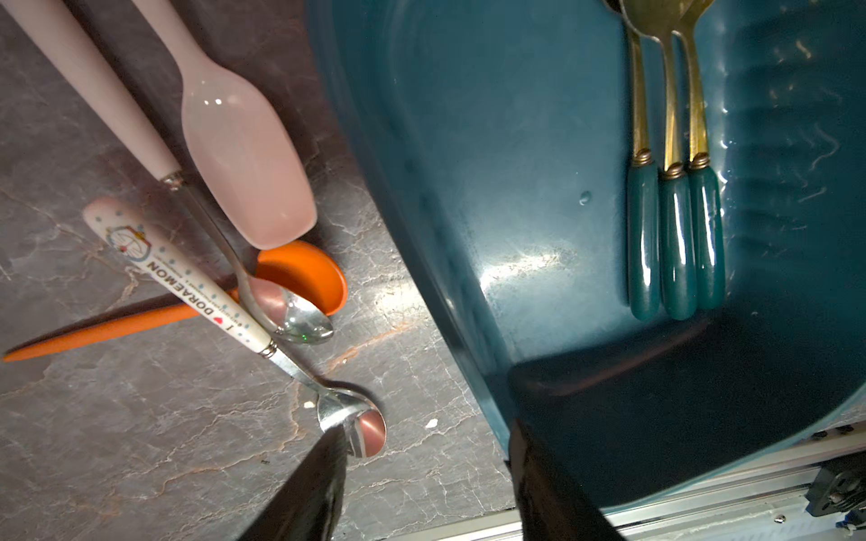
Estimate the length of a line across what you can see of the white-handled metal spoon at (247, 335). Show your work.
Actual size ≈ 17.0 cm
Edges: (87, 206), (383, 445)
Size in the image = √((383 − 87)² + (445 − 206)²) = 380 px
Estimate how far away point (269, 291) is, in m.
0.137
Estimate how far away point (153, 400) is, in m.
0.170
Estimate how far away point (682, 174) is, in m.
0.139
